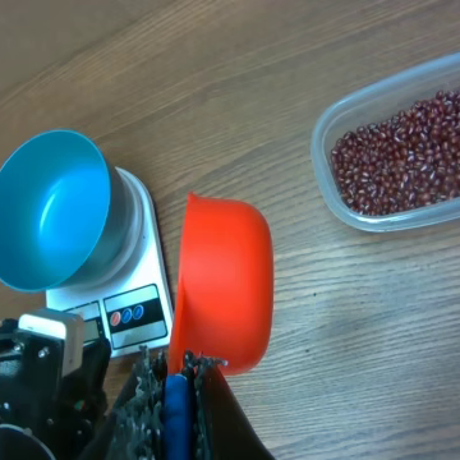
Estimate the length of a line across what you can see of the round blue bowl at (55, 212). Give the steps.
True size ≈ 16.4 cm
Edges: (54, 130), (54, 286)
Apparent size = 286 - 130 = 156 px
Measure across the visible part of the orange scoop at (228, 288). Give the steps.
True size ≈ 2.8 cm
Edges: (179, 283), (273, 293)
Apparent size = sqrt((273 - 179)^2 + (293 - 283)^2) = 95 px
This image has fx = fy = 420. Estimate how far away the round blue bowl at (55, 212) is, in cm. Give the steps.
Distance from the camera = focal length * true size / apparent size = 420 * 16.4 / 156 = 44.2 cm
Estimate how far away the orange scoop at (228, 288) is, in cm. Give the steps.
Distance from the camera = focal length * true size / apparent size = 420 * 2.8 / 95 = 12.4 cm
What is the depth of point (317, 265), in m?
0.389
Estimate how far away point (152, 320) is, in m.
0.429
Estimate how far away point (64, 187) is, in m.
0.483
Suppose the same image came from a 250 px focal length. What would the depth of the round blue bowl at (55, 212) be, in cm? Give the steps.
Distance from the camera = focal length * true size / apparent size = 250 * 16.4 / 156 = 26.3 cm
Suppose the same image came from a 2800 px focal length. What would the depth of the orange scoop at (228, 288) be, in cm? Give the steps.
Distance from the camera = focal length * true size / apparent size = 2800 * 2.8 / 95 = 82.5 cm
